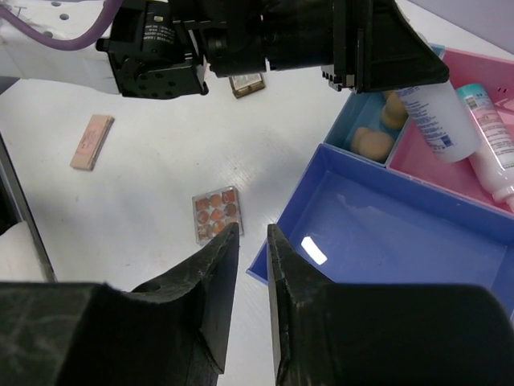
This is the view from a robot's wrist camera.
Does the small bottle located at column 493, row 160 appear somewhere other than right of the photo's centre?
Answer: no
If someone crossed the small bottle located at column 493, row 160 over to the gripper's opposite side, would it move left or right as seen by the camera?
Answer: left
From the camera's view, which way would the brown-gold palette have to be slid to move it toward the gripper, left or right?
Answer: right
